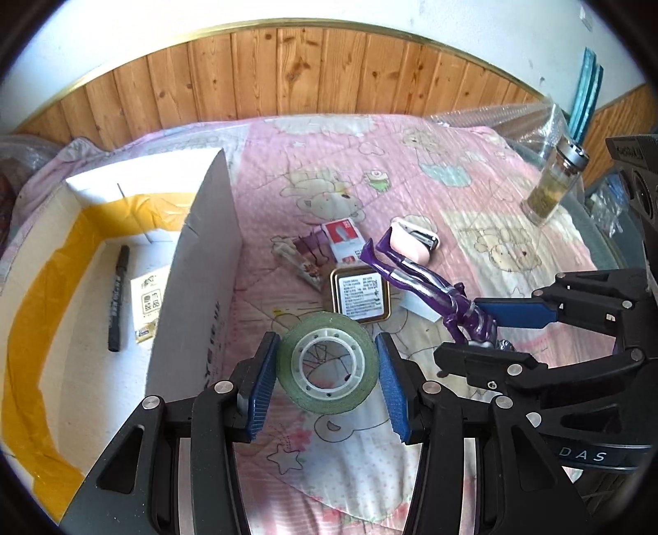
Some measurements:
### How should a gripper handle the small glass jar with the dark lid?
Grip it gently around its body

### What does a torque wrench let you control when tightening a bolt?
How much turning force is applied

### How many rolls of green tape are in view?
There is one roll of green tape.

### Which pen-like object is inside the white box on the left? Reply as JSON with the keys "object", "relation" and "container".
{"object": "black marker", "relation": "in", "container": "white box"}

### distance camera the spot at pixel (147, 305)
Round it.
I'd say 20 cm.

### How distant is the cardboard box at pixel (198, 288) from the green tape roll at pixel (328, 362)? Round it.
I'd say 13 cm.

